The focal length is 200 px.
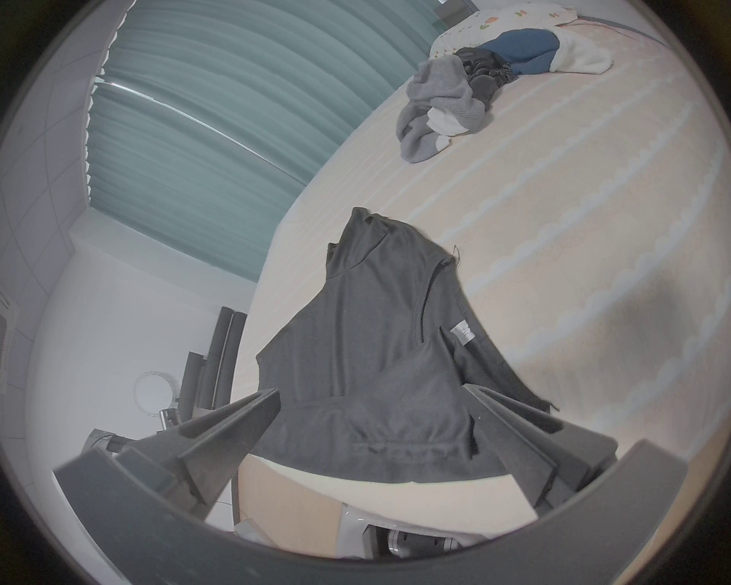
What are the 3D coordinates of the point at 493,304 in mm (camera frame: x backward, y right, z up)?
(-162, 118, -11)

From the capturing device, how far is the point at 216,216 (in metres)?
1.646

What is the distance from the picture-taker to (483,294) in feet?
0.568

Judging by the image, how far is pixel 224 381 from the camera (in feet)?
5.725

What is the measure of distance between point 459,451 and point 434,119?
48.1 centimetres

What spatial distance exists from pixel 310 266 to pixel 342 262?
0.191 metres

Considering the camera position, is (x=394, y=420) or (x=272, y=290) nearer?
(x=394, y=420)

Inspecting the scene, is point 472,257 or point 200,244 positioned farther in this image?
point 200,244

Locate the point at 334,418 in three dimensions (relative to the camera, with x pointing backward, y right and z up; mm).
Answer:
(-242, -43, -172)

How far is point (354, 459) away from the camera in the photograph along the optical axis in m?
0.190

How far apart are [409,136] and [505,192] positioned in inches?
10.55

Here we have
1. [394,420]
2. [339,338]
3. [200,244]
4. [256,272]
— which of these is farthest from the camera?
[256,272]

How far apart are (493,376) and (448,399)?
0.044 meters

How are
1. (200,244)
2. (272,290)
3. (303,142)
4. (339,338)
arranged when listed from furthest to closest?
1. (200,244)
2. (303,142)
3. (272,290)
4. (339,338)

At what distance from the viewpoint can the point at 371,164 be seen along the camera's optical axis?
0.504 m

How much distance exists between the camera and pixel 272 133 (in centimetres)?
112.4

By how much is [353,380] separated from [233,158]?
1.882m

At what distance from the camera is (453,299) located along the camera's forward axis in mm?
193

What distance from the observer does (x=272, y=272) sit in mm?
936

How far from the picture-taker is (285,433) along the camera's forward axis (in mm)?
313

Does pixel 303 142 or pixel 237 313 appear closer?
pixel 303 142

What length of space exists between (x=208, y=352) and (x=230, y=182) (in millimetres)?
1792

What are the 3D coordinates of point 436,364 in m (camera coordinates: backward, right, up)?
(-0.173, 0.067, -0.067)
